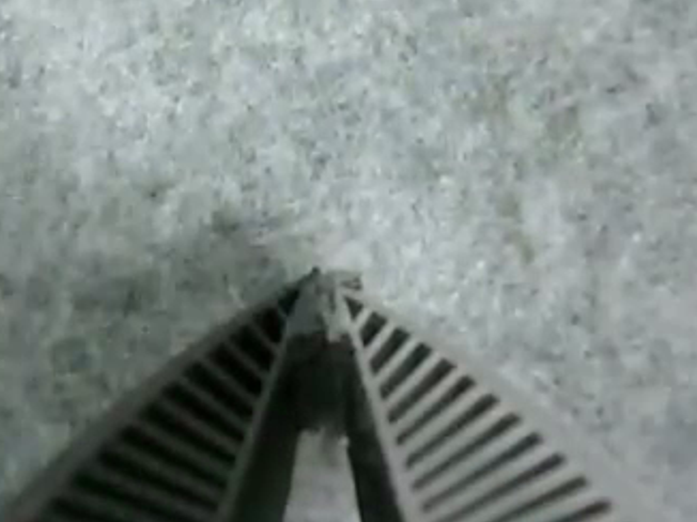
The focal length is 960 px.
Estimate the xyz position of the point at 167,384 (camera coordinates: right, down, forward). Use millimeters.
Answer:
(-19, 13, 106)

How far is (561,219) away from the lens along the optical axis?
140 mm

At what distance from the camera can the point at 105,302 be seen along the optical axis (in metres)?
0.148

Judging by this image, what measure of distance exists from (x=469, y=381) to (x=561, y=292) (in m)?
0.040

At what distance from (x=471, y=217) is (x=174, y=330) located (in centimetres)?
4.7

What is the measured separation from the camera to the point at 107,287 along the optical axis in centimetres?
14.8

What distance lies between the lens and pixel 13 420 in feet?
0.487

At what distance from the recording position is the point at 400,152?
0.143 metres

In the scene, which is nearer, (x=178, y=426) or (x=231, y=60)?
(x=178, y=426)

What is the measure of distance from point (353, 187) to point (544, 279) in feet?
0.102

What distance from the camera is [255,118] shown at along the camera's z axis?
14.6 centimetres

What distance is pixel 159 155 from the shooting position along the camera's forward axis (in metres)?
0.148

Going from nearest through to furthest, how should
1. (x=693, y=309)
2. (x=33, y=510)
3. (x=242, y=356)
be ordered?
(x=33, y=510) → (x=242, y=356) → (x=693, y=309)

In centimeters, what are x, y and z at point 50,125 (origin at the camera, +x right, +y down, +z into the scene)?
(-4.6, -2.1, 15.0)

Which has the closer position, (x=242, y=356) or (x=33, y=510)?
(x=33, y=510)

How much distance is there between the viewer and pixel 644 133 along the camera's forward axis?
13.9cm

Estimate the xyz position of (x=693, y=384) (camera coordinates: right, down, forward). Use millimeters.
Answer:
(49, 17, 137)

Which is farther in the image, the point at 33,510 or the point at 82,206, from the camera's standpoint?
the point at 82,206

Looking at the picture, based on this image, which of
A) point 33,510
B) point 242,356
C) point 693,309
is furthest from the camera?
point 693,309

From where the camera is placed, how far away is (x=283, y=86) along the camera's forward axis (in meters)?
0.146

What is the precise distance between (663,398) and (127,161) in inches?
3.40

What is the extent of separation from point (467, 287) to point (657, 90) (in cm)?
4.0

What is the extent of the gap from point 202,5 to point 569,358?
77 millimetres
